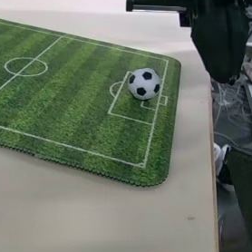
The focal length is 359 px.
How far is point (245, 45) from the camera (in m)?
0.216
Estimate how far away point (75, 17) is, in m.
0.408
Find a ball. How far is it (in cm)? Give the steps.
Location: (143, 83)
Edge pixels: (144, 68), (144, 100)
Apparent span = 100 − 68 = 32 px
True span ≈ 2.3 cm
Distance from the camera = focal length × true span ÷ apparent span = 359 × 2.3 ÷ 32 = 25.8 cm
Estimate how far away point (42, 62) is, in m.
0.290
